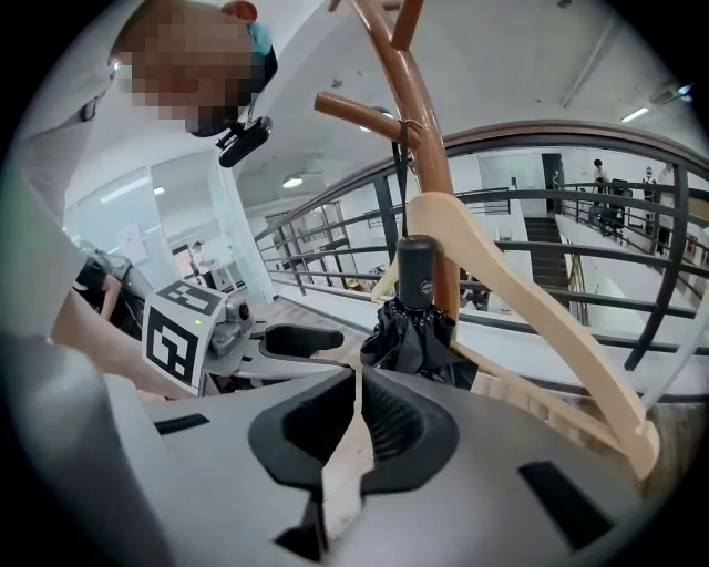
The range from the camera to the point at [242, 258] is 7.8 ft.
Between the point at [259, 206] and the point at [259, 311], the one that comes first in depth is the point at [259, 311].
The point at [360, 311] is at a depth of 4.3 ft.
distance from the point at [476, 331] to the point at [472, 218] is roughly 2.9 ft
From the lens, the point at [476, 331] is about 2.4 ft away.
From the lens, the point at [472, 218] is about 0.4 ft away.
